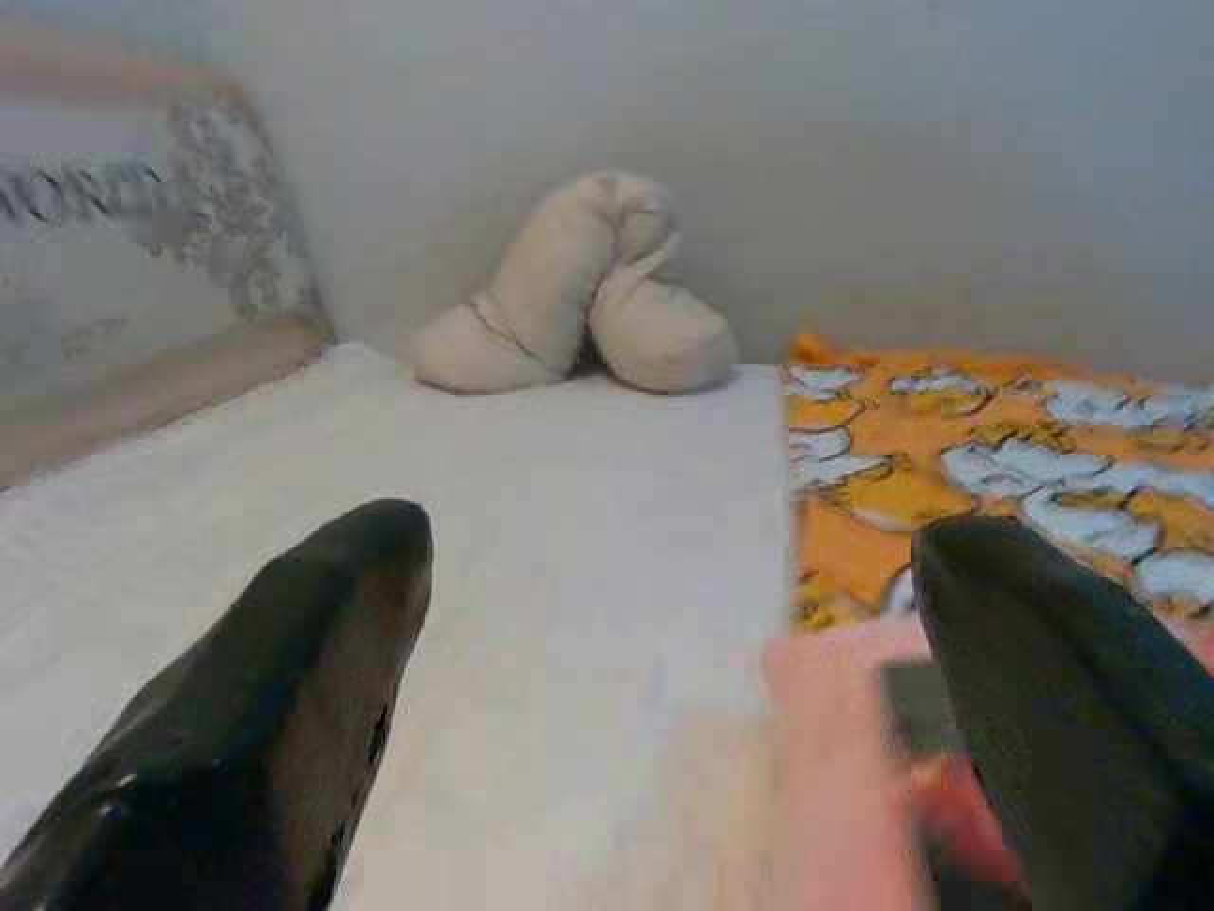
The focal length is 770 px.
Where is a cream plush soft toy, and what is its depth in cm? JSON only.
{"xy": [592, 255], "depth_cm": 103.9}
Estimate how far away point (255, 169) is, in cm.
118.0
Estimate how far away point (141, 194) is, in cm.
98.5
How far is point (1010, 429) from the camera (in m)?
0.854
